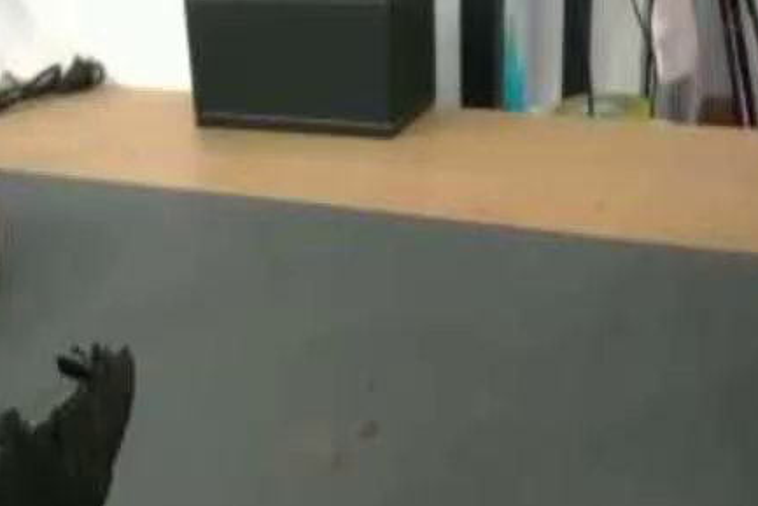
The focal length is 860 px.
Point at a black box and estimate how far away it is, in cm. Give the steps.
Pixel: (324, 51)
Endpoints: (189, 54), (433, 54)
Span in the image = 433 − 189 = 244 px
Real span ≈ 22.5 cm
Distance = focal length × real span ÷ span in the image = 860 × 22.5 ÷ 244 = 79.3 cm
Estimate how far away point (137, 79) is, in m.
0.978
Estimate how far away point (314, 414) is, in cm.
40.0
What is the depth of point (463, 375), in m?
0.421
